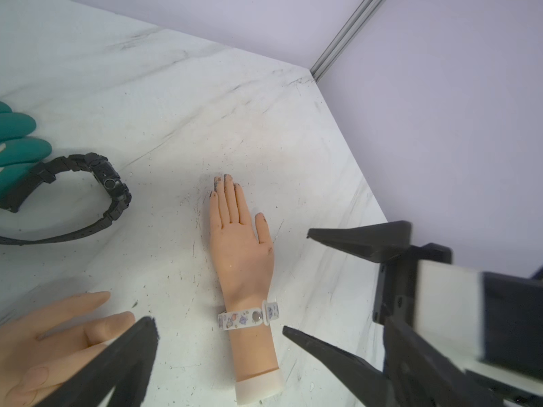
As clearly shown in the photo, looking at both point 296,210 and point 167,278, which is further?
point 296,210

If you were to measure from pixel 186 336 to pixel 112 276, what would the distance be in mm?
98

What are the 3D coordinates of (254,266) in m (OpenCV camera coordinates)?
(-0.022, 0.074, 0.288)

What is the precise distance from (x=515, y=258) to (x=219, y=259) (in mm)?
606

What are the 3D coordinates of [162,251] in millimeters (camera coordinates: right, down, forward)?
(-129, 53, 273)

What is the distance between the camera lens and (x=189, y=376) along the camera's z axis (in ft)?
0.790

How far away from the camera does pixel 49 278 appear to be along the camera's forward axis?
8.31 inches

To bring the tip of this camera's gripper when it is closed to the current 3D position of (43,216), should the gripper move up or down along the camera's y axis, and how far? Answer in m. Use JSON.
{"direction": "up", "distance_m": 0.038}

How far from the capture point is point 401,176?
2.000ft

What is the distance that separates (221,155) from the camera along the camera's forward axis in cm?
37.6

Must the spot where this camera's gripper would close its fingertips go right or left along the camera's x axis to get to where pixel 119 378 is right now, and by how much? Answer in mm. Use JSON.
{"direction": "left", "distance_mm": 49}

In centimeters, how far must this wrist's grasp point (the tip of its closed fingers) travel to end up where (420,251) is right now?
14.2

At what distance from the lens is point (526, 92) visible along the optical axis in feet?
1.385

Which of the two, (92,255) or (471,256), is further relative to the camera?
(471,256)

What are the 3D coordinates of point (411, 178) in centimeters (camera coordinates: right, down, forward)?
(36.4, -6.2, 59.3)

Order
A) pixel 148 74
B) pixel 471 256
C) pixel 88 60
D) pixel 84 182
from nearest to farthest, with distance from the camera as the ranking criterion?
pixel 84 182 → pixel 88 60 → pixel 148 74 → pixel 471 256

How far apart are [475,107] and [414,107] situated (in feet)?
0.393

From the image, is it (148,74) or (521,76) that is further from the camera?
(521,76)

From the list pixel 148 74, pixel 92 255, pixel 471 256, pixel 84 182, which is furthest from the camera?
pixel 471 256

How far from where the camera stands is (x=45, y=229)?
0.223m

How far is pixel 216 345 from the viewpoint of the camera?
265mm

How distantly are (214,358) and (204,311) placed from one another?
48mm

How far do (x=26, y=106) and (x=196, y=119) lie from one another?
0.636ft

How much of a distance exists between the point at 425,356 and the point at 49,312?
24.8 cm

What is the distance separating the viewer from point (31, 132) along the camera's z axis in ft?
0.806

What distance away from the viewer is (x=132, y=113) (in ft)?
1.044

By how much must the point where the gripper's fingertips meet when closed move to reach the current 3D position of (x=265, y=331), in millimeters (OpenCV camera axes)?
(-7, 81, 155)
